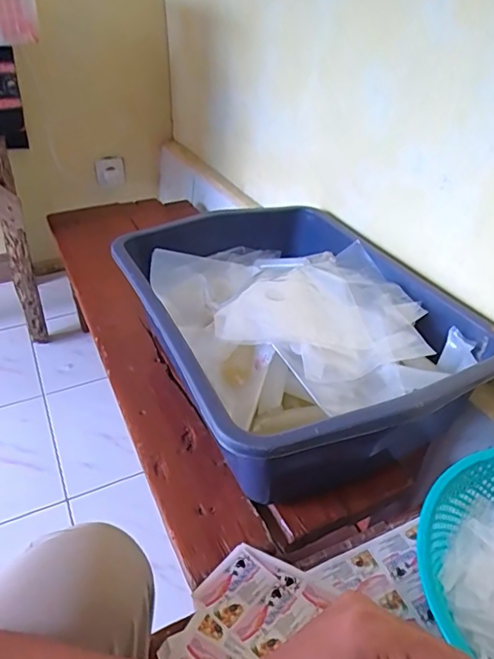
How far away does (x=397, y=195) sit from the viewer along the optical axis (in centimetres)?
74.7

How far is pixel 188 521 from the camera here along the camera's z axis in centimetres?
54.6

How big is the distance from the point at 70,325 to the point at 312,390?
950 millimetres

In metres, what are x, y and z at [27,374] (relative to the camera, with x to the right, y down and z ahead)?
(-0.496, 0.103, 1.162)

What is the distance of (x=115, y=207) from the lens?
1.282m

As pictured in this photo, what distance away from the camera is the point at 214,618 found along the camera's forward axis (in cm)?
45.4

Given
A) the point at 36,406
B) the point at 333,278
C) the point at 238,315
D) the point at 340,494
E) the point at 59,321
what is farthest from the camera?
the point at 59,321

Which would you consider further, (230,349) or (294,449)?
(230,349)

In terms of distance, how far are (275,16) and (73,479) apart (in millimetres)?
930

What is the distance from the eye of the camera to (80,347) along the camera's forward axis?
49.88 inches

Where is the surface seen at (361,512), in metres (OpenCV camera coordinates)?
(0.128, 0.204, 0.560)

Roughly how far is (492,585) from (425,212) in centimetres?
47.4

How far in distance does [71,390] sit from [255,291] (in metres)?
0.655

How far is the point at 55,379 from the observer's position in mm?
1175

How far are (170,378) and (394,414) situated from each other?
0.361m

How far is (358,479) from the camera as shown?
583mm

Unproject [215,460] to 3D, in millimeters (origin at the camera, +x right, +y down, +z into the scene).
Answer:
(-38, 157, 606)

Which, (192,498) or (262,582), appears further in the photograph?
(192,498)

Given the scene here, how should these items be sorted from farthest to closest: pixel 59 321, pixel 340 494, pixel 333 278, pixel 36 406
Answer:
pixel 59 321 > pixel 36 406 > pixel 333 278 > pixel 340 494

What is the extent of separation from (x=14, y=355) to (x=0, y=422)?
0.206 metres

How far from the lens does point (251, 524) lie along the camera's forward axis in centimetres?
54.1

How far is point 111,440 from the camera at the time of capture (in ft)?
3.409

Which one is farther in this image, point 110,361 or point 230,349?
point 110,361
